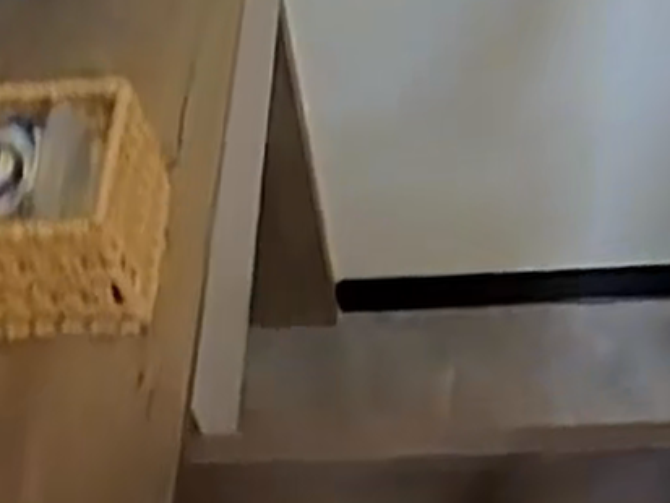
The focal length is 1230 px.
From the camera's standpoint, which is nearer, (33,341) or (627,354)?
(33,341)

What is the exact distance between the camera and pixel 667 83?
132.1 cm

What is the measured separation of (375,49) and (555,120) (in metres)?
0.23

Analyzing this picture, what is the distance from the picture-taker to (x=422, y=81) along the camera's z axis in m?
1.33

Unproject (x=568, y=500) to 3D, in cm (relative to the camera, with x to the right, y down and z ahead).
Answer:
(15.0, 15.9, 78.9)

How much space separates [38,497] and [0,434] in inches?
1.57

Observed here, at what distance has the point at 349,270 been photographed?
150.6 cm

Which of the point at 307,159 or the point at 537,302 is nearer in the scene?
the point at 307,159

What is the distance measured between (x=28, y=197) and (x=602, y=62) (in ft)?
2.58

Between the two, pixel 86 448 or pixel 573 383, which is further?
pixel 573 383

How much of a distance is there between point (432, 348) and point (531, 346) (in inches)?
4.93

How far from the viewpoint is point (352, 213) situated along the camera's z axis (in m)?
1.46

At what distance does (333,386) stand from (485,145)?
366mm

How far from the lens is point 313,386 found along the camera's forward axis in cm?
154.5

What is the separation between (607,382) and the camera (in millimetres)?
1538

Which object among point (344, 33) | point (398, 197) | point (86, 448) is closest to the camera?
point (86, 448)

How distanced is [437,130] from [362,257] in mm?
200

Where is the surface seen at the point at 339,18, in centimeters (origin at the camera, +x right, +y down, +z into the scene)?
(0.5, -24.1, 127.4)

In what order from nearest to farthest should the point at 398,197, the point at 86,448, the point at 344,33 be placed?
the point at 86,448 → the point at 344,33 → the point at 398,197

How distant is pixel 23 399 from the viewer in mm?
681

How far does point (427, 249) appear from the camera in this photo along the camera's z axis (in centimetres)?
149.2

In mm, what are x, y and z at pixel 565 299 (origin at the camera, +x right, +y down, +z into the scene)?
(289, 60, 1539)

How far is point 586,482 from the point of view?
0.79 metres
